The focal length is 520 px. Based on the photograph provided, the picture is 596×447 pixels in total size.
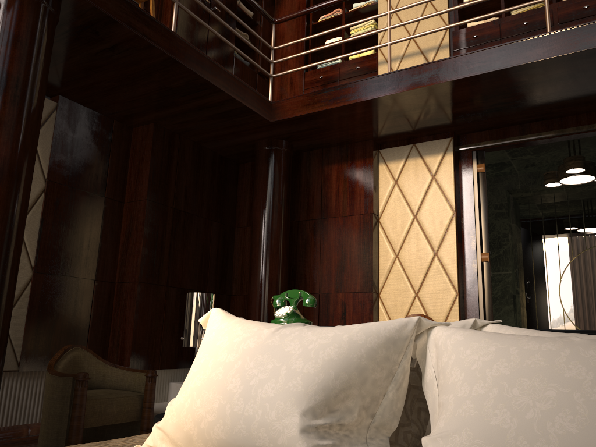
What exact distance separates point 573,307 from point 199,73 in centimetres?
405

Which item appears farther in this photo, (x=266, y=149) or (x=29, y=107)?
(x=266, y=149)

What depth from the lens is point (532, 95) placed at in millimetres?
3332

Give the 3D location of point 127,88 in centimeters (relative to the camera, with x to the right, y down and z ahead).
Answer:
(-112, -89, 341)

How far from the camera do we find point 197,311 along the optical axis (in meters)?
1.71

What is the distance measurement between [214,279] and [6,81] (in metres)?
2.43

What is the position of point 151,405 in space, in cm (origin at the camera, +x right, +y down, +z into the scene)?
(-83, 103, 291)

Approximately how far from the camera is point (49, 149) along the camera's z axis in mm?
3443

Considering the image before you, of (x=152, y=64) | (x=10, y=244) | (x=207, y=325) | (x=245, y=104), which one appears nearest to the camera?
(x=207, y=325)

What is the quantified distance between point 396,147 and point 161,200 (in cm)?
188

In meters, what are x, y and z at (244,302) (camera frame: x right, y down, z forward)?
(-0.46, 0.69, 4.46)

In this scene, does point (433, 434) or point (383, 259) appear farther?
point (383, 259)

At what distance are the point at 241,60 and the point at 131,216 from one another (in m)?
1.87

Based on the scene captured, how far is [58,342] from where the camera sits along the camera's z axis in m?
3.37

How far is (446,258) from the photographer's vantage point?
12.2 ft

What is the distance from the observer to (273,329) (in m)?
0.96

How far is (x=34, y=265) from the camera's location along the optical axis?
10.7ft

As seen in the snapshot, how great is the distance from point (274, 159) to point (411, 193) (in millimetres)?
1120

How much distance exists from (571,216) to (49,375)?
4.74m

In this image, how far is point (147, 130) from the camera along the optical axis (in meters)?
3.96

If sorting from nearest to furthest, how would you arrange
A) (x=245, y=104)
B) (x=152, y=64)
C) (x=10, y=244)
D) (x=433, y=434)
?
(x=433, y=434)
(x=10, y=244)
(x=152, y=64)
(x=245, y=104)

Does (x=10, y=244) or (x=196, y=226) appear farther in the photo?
(x=196, y=226)

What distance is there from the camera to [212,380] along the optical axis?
92 centimetres
